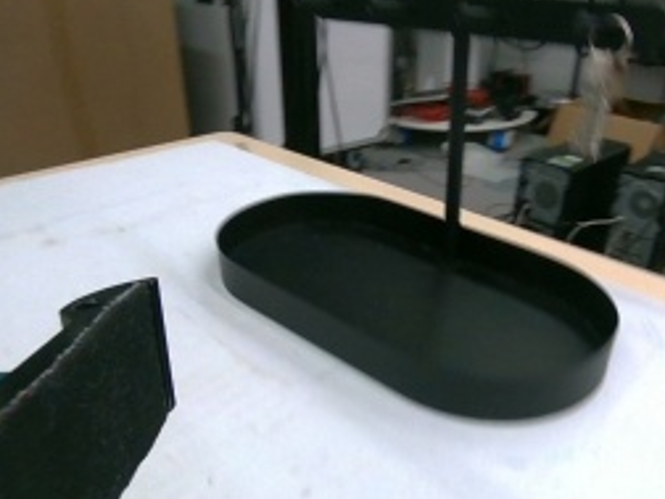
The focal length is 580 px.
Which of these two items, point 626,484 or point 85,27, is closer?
point 626,484

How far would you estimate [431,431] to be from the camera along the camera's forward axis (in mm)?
285

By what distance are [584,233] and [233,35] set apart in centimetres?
132.8

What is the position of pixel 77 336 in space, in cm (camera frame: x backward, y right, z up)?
(-7.3, -3.1, -1.1)

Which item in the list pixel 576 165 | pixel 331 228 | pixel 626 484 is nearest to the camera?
pixel 626 484

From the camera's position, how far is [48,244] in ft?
1.616

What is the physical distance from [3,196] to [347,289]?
383mm

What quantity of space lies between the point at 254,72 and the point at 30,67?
67.0 centimetres

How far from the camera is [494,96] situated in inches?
131.17

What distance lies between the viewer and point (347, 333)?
32.7cm

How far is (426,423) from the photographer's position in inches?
11.41

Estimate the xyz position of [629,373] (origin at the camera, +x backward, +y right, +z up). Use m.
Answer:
(-0.321, 0.175, -0.073)

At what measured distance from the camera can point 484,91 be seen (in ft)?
10.903

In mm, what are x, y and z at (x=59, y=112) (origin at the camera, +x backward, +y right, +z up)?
(-1885, -848, 427)

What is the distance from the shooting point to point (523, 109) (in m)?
3.286

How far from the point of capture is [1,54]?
5.707 feet

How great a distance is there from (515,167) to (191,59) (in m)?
1.567

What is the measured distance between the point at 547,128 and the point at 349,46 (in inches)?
58.33

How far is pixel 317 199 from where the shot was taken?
0.500 meters

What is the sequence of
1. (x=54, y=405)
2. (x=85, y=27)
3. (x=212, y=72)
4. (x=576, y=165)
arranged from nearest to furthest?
(x=54, y=405)
(x=576, y=165)
(x=85, y=27)
(x=212, y=72)

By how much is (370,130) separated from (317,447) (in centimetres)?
235.6

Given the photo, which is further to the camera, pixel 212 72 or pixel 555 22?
pixel 212 72

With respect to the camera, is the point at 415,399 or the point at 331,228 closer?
the point at 415,399
